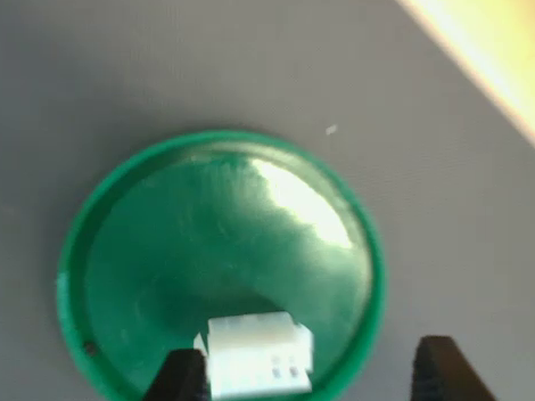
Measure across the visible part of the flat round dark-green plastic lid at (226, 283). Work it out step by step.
Actual size ≈ 8.4 cm
Edge pixels: (66, 235), (377, 329)
Size in the image = √((377 − 66)² + (329 − 235)²) = 325 px
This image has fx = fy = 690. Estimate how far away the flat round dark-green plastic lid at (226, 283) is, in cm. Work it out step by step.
Distance from the camera = focal length × actual size / size in the image = 690 × 8.4 / 325 = 17.8 cm
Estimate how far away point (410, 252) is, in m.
0.185
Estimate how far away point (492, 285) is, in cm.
19.0
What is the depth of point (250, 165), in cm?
17.1
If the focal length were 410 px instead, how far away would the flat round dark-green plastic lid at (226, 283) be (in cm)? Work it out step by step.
Distance from the camera = focal length × actual size / size in the image = 410 × 8.4 / 325 = 10.6 cm
